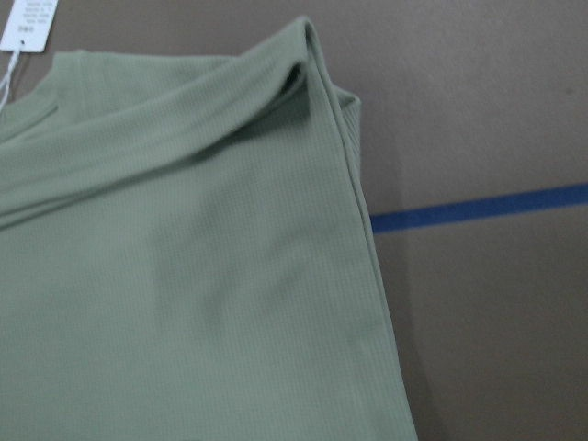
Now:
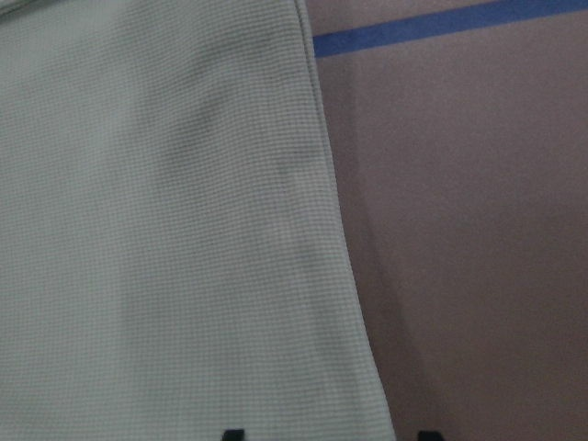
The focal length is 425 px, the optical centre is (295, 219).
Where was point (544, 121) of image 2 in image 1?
[574, 297]
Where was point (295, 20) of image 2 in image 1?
[356, 208]
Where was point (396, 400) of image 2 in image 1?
out of view
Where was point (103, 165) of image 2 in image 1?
[194, 322]
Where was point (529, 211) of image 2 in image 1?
[567, 376]
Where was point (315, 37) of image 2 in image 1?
[373, 219]
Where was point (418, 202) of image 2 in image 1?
[469, 364]
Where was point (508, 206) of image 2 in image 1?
[548, 370]
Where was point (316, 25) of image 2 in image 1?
[372, 205]
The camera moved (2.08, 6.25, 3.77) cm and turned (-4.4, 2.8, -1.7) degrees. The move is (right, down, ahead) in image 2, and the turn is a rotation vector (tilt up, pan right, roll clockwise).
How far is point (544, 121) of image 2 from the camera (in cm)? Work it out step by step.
Same point in image 1: (574, 297)
Lens distortion: small
With the camera's turn undone = (574, 297) rotated by (4.4, -2.8, 1.7) degrees = (540, 269)
Parallax in y = 269 - 121 = 148 px
Pixels from centre = 269 - 219 = 50 px
Depth = (focal length * move down - pixels from centre * move ahead) / parallax = (425 * 6.25 - 50 * 3.77) / 148 = (2656.25 - 188.5) / 148 = 2467.75 / 148 = 16.7 cm
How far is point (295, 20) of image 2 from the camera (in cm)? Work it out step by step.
Same point in image 1: (356, 208)
Lens distortion: small
With the camera's turn undone = (356, 208) rotated by (4.4, -2.8, 1.7) degrees = (336, 177)
Parallax in y = 177 - 20 = 157 px
Pixels from centre = 177 - 219 = -42 px
Depth = (focal length * move down - pixels from centre * move ahead) / parallax = (425 * 6.25 - (-42) * 3.77) / 157 = (2656.25 - (-158.34)) / 157 = 2814.59 / 157 = 17.9 cm
